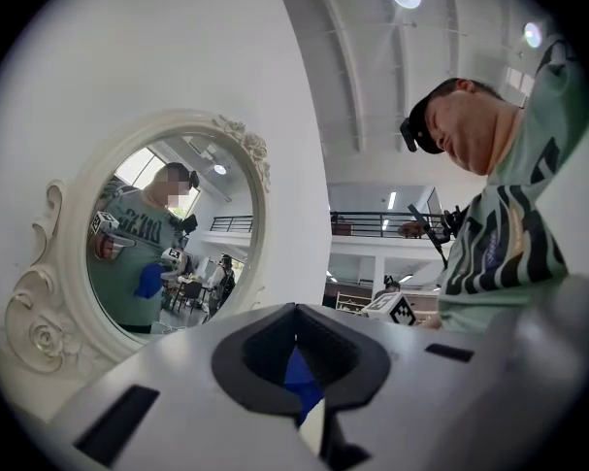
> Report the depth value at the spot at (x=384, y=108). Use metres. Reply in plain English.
3.18 m, roughly.
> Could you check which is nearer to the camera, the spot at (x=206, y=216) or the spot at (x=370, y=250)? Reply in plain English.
The spot at (x=206, y=216), by the look of it.
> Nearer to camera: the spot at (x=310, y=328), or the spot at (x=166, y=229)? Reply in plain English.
Closer: the spot at (x=310, y=328)
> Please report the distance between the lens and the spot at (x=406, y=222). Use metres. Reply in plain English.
That's 4.12 m.
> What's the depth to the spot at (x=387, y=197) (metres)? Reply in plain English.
I'd estimate 5.13 m.
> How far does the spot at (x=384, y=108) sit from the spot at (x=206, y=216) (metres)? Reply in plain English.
My estimate is 5.63 m.
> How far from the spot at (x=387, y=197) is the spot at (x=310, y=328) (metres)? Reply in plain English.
Around 6.43 m.
